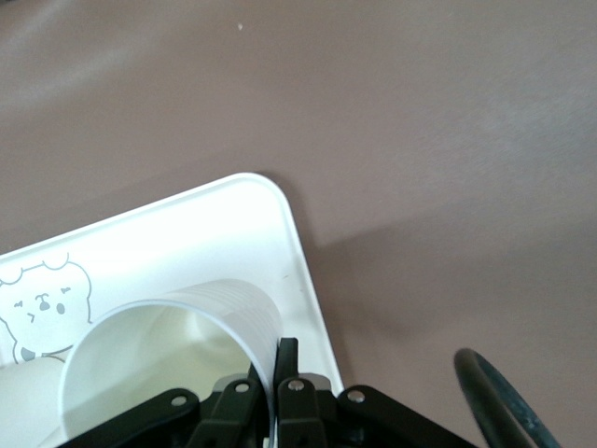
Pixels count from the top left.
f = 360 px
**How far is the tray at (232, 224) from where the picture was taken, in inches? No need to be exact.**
10 in

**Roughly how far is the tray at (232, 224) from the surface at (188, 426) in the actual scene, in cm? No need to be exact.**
17 cm

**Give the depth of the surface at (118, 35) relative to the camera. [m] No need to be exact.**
0.28 m

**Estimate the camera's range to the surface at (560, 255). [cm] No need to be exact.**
23 cm

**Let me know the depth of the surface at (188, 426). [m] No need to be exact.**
0.11 m

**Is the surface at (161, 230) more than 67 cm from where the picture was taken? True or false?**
false

